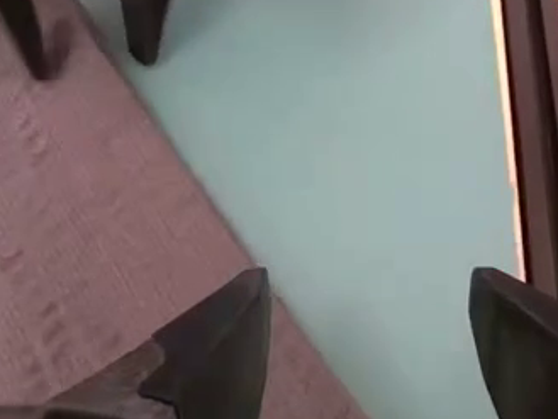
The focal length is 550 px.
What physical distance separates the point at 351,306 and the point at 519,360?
0.081m

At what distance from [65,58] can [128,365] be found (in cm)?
13.8

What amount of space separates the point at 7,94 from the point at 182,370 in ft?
0.464

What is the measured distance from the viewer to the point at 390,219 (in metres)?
0.172

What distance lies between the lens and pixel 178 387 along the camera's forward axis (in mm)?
63

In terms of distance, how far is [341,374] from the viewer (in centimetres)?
15.4

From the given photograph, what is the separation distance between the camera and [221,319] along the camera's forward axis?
0.269 feet

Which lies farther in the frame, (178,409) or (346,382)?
(346,382)

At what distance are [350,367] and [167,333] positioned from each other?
0.089m

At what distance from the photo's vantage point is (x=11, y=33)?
0.161 m

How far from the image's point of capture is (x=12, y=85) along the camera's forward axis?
6.95 inches

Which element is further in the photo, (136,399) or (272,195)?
(272,195)

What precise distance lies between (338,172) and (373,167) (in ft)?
0.039

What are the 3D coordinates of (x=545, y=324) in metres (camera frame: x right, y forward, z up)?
(0.038, 0.076, -0.017)

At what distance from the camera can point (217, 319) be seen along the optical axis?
82 mm

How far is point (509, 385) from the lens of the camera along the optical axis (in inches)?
3.39

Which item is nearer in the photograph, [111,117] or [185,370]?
[185,370]

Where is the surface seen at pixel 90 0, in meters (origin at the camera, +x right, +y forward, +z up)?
(-0.065, 0.194, 0.073)

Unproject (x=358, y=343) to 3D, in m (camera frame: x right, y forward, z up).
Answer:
(0.023, 0.157, -0.038)

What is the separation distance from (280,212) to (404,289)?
0.045m

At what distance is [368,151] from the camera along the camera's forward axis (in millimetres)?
182
